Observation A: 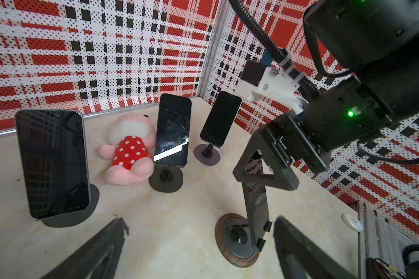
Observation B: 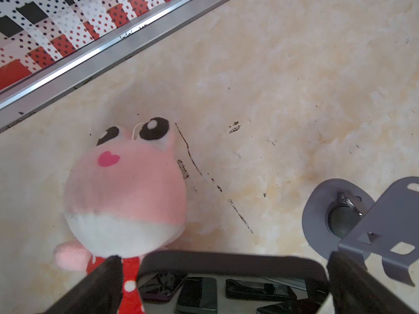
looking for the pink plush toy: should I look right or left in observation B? Left.
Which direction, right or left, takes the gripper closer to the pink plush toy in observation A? Left.
